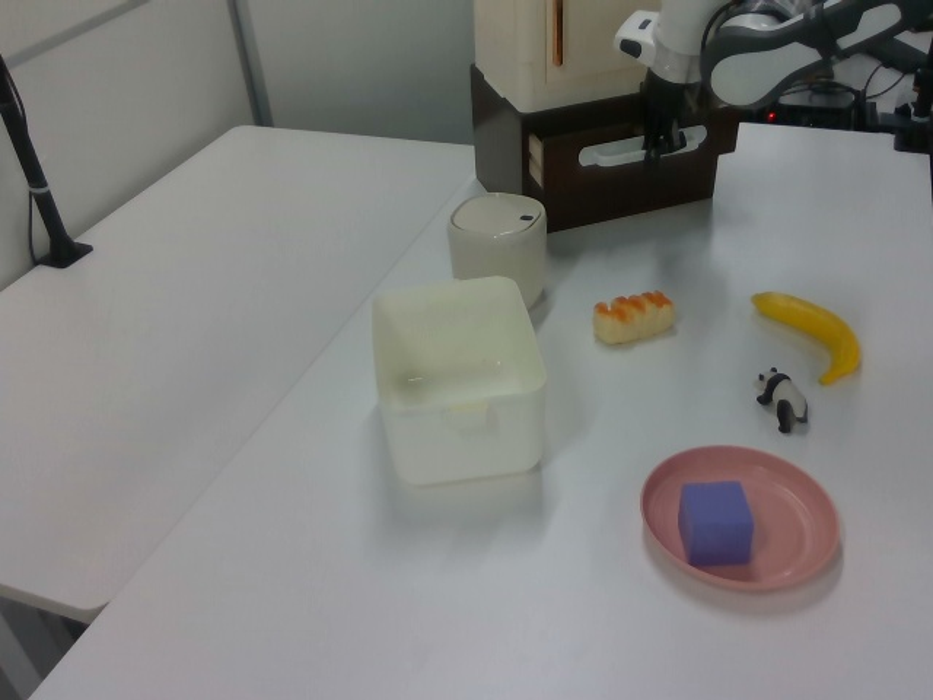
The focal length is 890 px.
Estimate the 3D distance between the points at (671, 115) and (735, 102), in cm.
18.1
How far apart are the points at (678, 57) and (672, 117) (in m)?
0.106
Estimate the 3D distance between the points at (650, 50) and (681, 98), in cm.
8.2
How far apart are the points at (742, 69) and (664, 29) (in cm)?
15.7
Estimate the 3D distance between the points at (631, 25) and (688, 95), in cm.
11.9
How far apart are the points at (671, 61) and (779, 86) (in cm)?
17.1
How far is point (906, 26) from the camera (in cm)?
91.8
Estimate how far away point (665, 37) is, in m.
1.117
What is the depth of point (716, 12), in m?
1.063
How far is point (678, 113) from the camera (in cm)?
121.0
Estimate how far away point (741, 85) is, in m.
1.013
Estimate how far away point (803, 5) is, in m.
1.042
